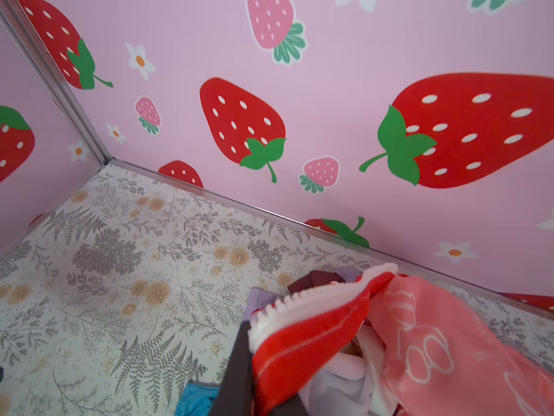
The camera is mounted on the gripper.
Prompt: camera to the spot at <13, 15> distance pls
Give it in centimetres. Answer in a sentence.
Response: The spot at <13, 15> sits 41.5 cm from the camera.

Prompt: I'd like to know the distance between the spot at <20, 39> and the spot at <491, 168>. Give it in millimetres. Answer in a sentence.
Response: The straight-line distance between the spot at <20, 39> and the spot at <491, 168> is 877 mm.

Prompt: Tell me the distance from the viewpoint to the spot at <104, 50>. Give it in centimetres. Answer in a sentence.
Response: Along the camera's viewing axis, the spot at <104, 50> is 42.6 cm out.

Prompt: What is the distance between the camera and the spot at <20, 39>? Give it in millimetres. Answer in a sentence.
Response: The spot at <20, 39> sits 435 mm from the camera.

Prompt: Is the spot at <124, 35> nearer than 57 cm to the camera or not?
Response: Yes

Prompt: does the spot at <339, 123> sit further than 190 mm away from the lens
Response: Yes

